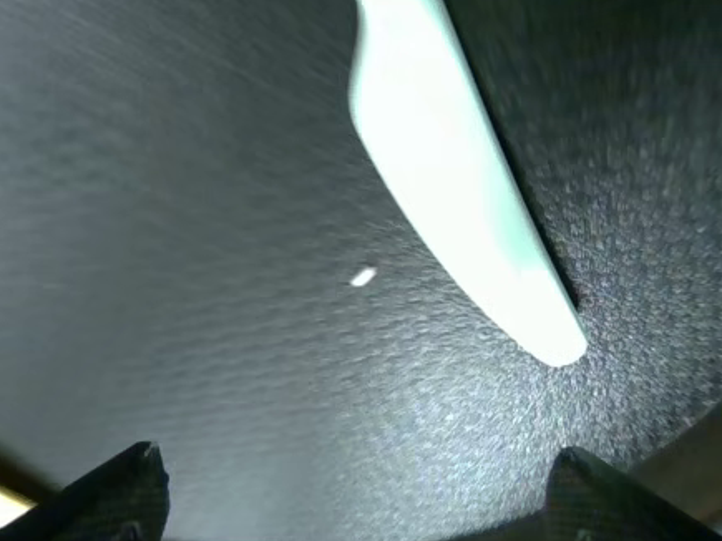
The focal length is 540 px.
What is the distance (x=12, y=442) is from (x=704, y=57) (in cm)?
22.2

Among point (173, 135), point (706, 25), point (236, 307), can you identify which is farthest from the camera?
point (236, 307)

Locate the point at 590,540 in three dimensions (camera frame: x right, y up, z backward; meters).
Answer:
(0.034, -0.040, -0.080)

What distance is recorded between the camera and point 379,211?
0.122 meters

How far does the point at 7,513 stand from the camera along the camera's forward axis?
0.198 meters

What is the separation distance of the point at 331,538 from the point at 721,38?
0.589ft

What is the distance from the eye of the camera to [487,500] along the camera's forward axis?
0.167m

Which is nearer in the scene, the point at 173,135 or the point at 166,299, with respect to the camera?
the point at 173,135

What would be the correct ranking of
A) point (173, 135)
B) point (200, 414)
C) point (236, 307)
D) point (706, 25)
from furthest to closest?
point (200, 414) > point (236, 307) > point (173, 135) > point (706, 25)

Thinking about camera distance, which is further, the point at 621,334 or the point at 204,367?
the point at 204,367

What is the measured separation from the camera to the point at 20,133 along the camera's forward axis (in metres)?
0.121

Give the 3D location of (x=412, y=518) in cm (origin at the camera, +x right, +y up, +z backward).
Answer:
(1.7, -8.2, -17.6)

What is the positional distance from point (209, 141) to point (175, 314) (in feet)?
0.166

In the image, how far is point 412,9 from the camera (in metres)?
0.099

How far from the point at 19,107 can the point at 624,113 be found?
12.8 centimetres

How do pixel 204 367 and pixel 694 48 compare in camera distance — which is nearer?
pixel 694 48

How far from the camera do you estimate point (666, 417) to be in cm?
14.3

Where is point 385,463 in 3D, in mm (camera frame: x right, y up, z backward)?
(8, -59, -164)

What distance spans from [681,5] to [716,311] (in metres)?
0.069

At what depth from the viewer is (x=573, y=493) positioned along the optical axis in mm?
85

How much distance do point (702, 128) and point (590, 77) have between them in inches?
0.99

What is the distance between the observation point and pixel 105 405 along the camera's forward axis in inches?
6.52

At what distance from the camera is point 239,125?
11.5cm
